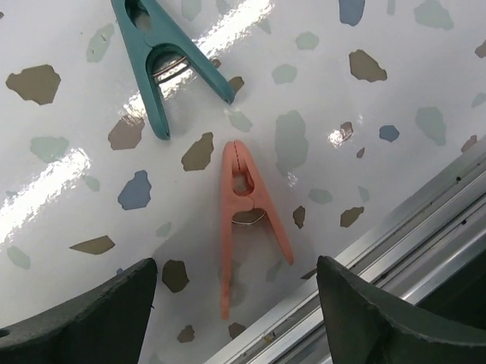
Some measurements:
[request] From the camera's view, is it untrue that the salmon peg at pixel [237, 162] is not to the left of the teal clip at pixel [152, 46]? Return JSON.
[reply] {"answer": "no"}
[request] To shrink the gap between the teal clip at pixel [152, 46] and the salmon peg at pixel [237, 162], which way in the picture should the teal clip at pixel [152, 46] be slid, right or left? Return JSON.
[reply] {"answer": "right"}
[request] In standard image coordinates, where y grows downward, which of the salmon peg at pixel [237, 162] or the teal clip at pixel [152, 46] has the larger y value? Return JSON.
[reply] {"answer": "the salmon peg"}
